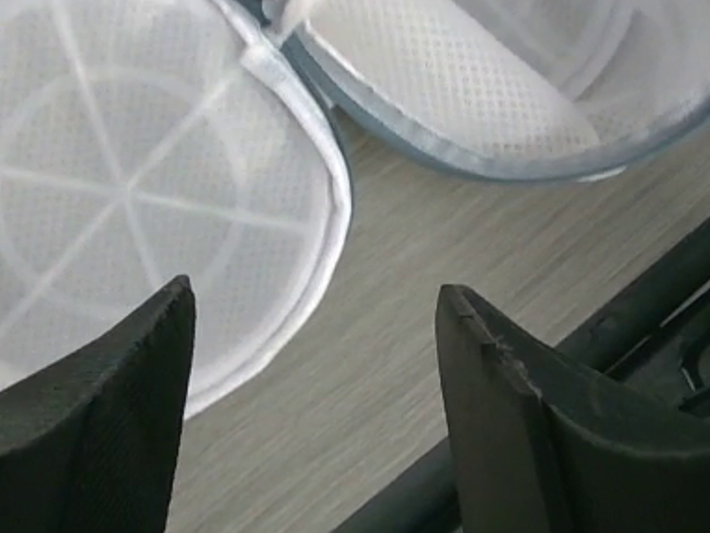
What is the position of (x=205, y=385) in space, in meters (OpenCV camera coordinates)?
(-0.054, 0.042, 0.265)

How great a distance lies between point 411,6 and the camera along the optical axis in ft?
0.803

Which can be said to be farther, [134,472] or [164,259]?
[164,259]

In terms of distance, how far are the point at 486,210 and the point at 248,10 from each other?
0.447 ft

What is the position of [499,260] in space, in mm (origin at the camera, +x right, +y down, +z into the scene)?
(64, -3, 328)

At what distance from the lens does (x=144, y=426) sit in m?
0.104

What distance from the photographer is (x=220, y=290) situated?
0.270 m

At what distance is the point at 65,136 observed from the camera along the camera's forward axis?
0.830ft

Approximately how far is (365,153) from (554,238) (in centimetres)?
10.2

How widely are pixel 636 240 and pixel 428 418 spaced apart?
134 mm

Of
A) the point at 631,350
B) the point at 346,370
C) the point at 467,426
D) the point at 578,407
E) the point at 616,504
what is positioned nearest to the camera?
the point at 616,504

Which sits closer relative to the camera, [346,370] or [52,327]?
[52,327]

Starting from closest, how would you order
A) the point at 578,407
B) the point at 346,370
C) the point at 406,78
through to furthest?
the point at 578,407 → the point at 406,78 → the point at 346,370

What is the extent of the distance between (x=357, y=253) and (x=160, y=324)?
18.9 centimetres

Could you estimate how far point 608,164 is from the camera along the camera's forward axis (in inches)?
9.35

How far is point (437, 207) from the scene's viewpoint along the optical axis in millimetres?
313

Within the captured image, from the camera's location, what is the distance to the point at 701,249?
0.394 meters

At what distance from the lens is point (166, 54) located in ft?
0.834

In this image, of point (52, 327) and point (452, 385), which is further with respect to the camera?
point (52, 327)

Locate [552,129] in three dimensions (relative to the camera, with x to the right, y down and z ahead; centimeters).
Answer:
(7.2, -5.0, 26.2)

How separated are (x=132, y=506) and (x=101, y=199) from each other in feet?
0.590

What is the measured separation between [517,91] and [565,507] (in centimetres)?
20.7

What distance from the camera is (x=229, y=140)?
266 mm
